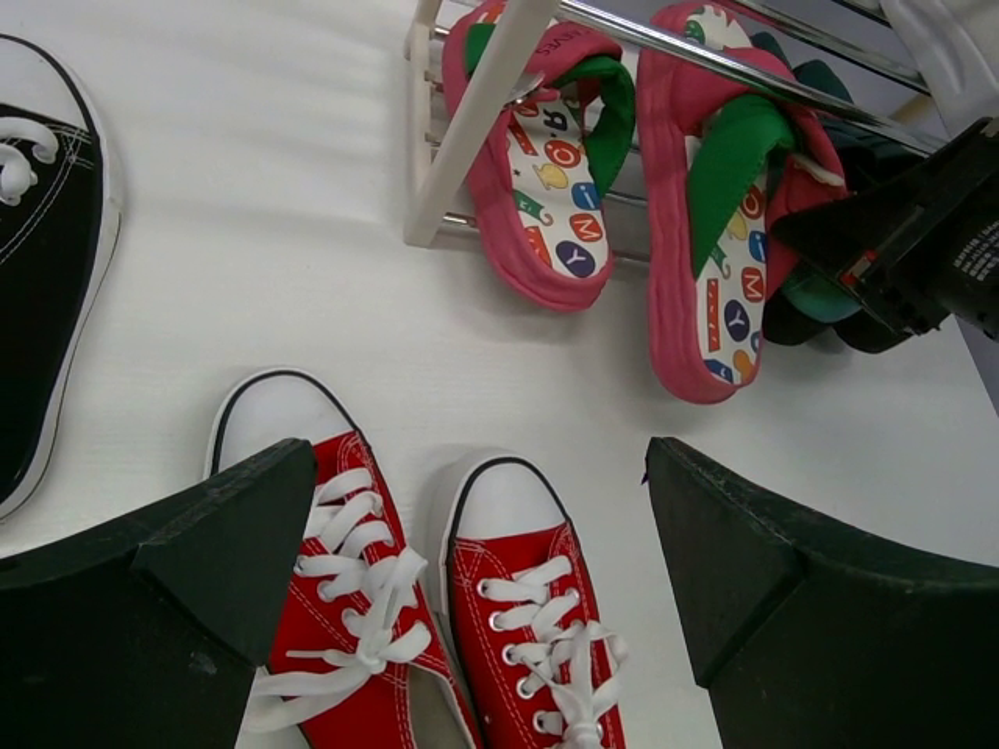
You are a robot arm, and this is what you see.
From the camera's view, the hand is located, with respect to the silver rod at column 882, row 66, on the left.
Sliding the sole at column 113, row 183 over to the silver rod at column 882, row 66 would move it in the image in this vertical direction: up.
For the sole at column 113, row 183 to get to the silver rod at column 882, row 66, it must be dragged across the image to the right.
